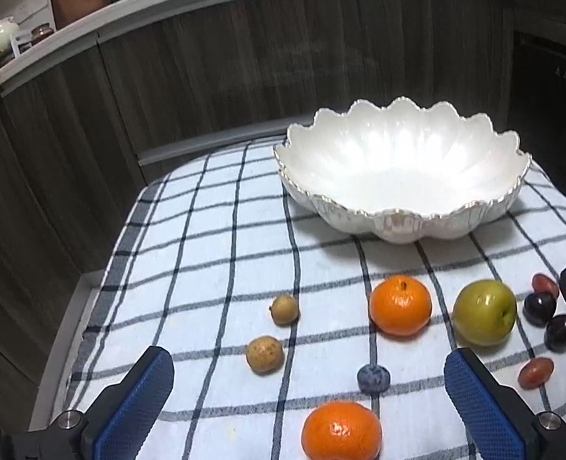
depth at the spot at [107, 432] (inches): 2.6
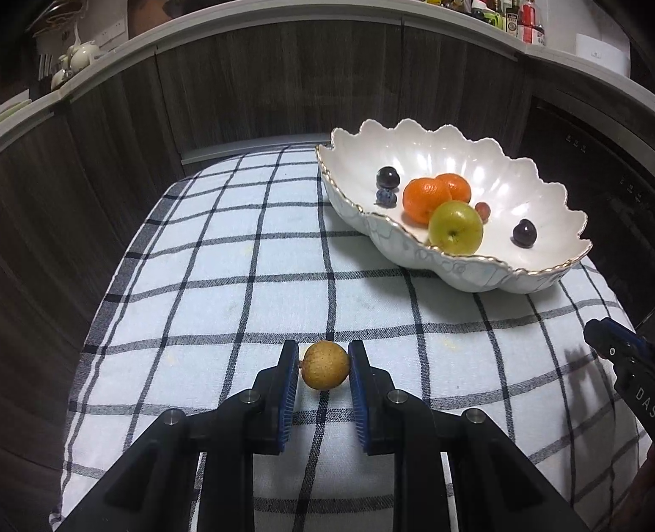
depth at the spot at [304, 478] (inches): 4.0
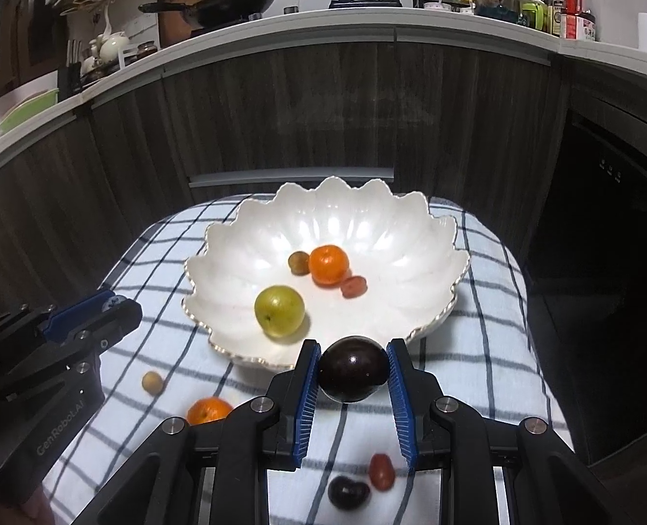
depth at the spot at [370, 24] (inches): 18.2
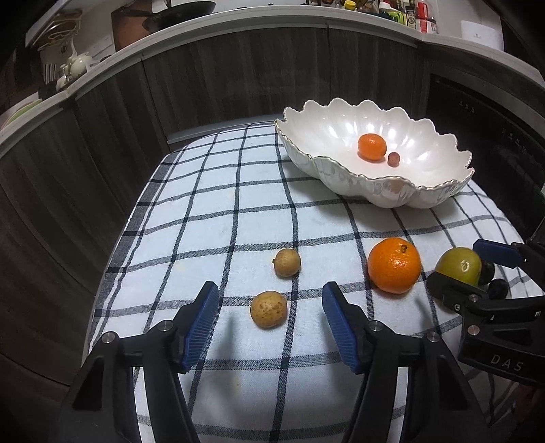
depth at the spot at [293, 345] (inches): 5.2
